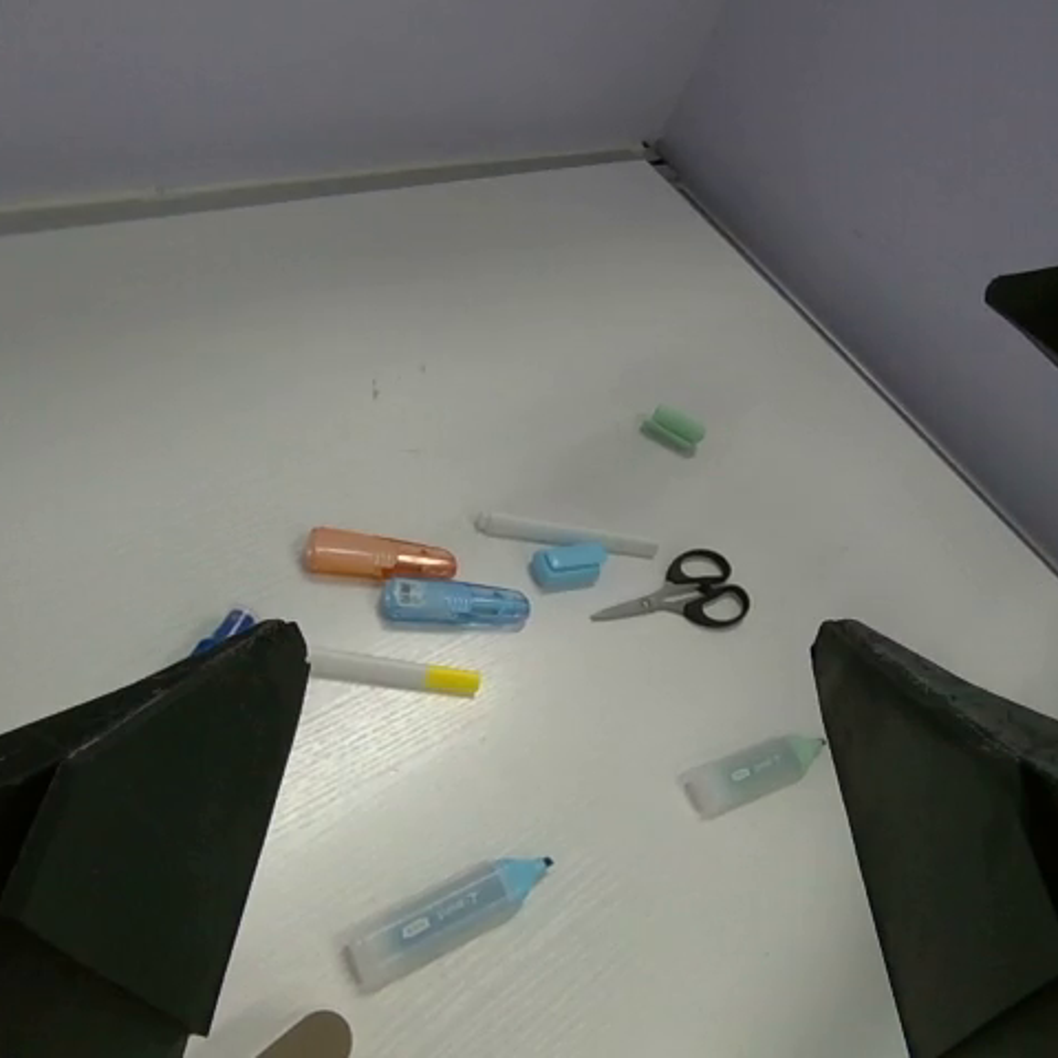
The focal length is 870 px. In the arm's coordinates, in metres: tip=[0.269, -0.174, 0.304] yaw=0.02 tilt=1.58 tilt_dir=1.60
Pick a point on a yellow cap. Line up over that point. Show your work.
Yellow cap: at (455, 682)
Where the gripper would land: (327, 997)
Error right in the picture ~ 0.037 m
Error up in the picture ~ 0.154 m
Picture right, in the arm's axes = (cos(yaw), sin(yaw)) = (cos(0.02), sin(0.02)) = (1.000, 0.020)
Picture up, in the arm's axes = (-sin(yaw), cos(yaw)) = (-0.020, 1.000)
Move = error right * picture right + error up * picture up = 0.037 * (1.000, 0.020) + 0.154 * (-0.020, 1.000) = (0.034, 0.155) m
Goal = tip + move = (0.269, -0.174) + (0.034, 0.155) = (0.303, -0.019) m
Distance to move = sqrt(0.034**2 + 0.155**2) = 0.159 m
Already lined up (within 0.02 m)? 0.159 >= 0.02, so no
